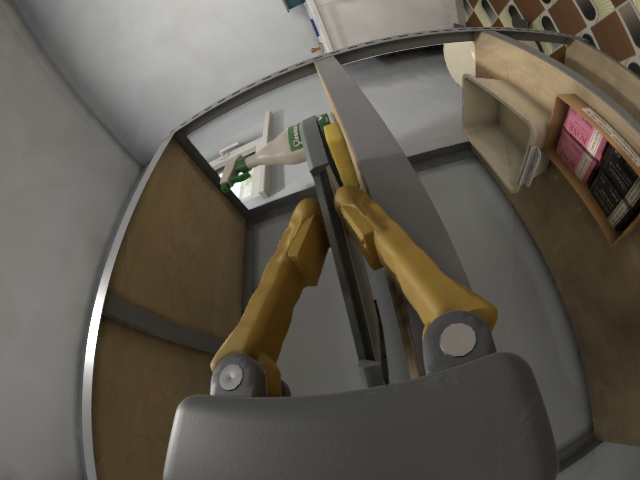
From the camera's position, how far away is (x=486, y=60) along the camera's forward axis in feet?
1.215

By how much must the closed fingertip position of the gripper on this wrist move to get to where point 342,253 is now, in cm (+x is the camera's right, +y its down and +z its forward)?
(0.3, 2.1, -1.3)

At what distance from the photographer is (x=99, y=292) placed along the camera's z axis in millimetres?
256

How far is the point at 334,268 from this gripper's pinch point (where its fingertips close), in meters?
0.489

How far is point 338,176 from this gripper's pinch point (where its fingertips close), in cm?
10.3

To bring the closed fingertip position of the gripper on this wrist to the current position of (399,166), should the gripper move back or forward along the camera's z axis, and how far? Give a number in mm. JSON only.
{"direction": "forward", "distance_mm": 48}

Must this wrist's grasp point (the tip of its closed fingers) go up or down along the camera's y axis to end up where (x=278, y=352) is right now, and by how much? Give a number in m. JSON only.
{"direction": "down", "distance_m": 0.057}

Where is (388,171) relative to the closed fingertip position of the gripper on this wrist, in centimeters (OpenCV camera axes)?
(4.6, -3.9, 4.9)

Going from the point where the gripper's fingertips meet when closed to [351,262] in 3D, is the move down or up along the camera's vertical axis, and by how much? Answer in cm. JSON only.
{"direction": "down", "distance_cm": 2.6}

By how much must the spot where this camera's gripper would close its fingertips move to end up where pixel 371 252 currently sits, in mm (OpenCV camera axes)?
(13, 20, -35)

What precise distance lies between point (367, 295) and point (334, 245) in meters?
0.087

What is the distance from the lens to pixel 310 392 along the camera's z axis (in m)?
0.470

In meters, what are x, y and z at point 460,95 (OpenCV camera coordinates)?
(0.618, -0.635, 0.830)

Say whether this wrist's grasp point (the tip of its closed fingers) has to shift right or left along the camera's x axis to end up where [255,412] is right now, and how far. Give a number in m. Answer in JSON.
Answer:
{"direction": "left", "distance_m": 0.021}

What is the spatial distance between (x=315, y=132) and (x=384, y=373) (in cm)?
17.0

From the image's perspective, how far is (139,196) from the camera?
0.354 metres

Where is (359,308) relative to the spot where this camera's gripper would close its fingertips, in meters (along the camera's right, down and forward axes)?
(0.012, 0.048, -0.018)

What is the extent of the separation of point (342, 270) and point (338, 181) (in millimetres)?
147

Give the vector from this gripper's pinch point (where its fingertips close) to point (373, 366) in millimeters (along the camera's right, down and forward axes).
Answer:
(16, 70, -38)

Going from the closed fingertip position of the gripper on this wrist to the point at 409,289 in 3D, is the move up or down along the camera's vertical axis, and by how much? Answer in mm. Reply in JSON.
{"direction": "down", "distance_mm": 31}
